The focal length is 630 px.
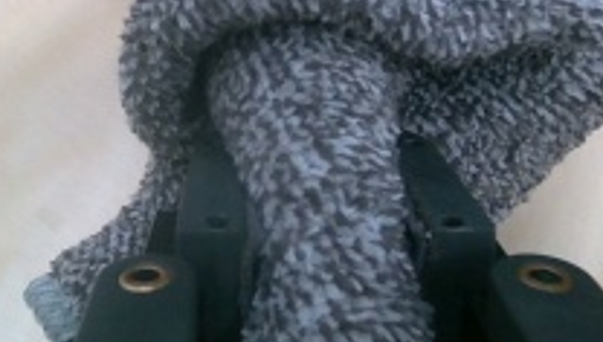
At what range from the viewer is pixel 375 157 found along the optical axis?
7.7 centimetres

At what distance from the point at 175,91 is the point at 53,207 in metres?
0.072

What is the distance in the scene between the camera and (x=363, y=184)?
0.246 feet

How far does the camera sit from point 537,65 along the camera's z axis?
0.094 m

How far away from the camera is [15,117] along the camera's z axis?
15.2 cm

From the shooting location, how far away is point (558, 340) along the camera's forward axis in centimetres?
6.0

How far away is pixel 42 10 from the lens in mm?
169

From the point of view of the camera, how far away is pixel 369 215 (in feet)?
0.242

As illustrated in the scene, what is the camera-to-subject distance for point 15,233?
0.456 ft

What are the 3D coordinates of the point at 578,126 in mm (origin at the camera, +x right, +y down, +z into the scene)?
(42, -7, 100)

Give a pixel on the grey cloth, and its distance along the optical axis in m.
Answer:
[389, 10], 0.079 m

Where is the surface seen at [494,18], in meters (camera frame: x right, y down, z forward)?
(0.025, -0.020, 0.083)

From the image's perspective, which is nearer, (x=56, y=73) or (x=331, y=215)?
(x=331, y=215)

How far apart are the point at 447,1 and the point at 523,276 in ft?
0.114

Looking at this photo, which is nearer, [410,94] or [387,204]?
[387,204]

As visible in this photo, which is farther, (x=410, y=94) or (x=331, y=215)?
(x=410, y=94)

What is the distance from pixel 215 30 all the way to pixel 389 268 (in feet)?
0.119
